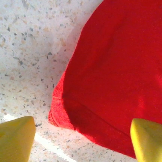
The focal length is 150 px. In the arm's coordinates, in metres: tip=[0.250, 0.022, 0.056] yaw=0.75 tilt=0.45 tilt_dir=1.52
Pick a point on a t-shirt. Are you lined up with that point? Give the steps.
T-shirt: pixel (140, 57)
Going straight down, the gripper lands at: (67, 101)
Offset right in the image: about 0.077 m
Offset up in the image: about 0.039 m
Image right, in the arm's axes = (cos(yaw), sin(yaw)) = (cos(0.75), sin(0.75)) = (0.732, 0.682)
Image up, in the arm's axes = (-sin(yaw), cos(yaw)) = (-0.682, 0.732)
Move = offset right * image right + offset up * image up = 0.077 * (0.732, 0.682) + 0.039 * (-0.682, 0.732) = (0.030, 0.081) m
Target = tip + move = (0.250, 0.022) + (0.030, 0.081) = (0.280, 0.103) m
Distance to move = sqrt(0.030^2 + 0.081^2) = 0.086 m
Lined up (within 0.02 m)? 0.086 >= 0.02, so no
